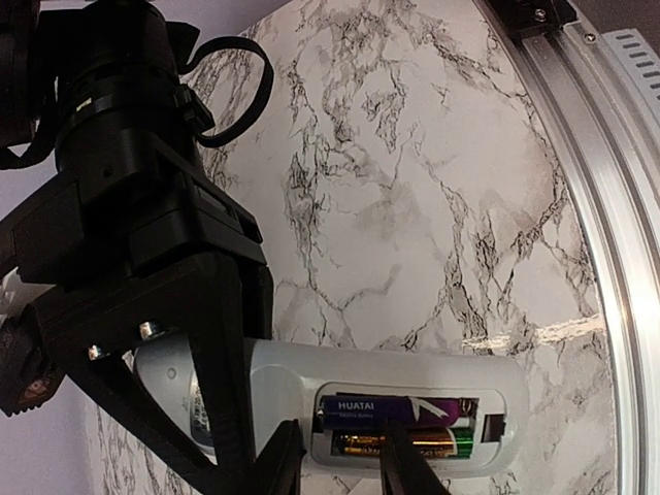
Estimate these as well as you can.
the point at 427,416 z distance from camera (millimeters) ... 96
camera-to-point at 598,295 distance (millimeters) ... 169
the point at 563,469 / the point at 427,416 distance (millimeters) ... 147
3D distance between the point at 456,178 and the point at 598,295 (millimeters) ... 127
